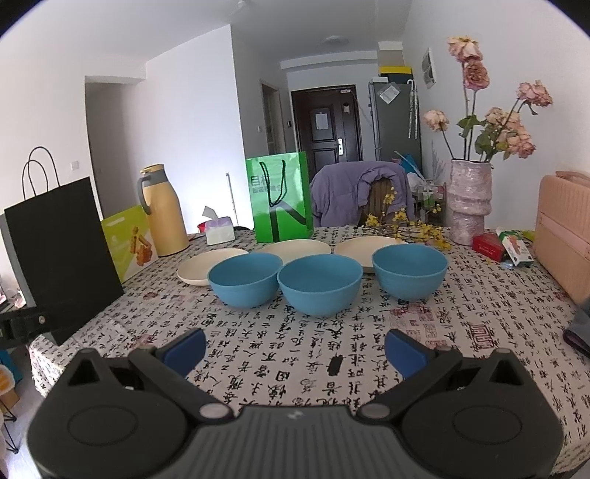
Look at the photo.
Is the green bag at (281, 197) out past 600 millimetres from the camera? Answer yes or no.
Yes
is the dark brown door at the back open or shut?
shut
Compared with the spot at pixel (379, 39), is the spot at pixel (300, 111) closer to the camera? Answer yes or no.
No
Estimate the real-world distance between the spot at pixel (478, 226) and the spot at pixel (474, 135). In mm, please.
Roughly 1071 millimetres
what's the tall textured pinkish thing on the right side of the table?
a vase holding flowers
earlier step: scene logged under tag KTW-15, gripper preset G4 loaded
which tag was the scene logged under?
KTW-15
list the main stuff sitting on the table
blue bowls, cream plates, paper bags, thermos, tissue box, vase of flowers, yellow-green box, small red box, pink case
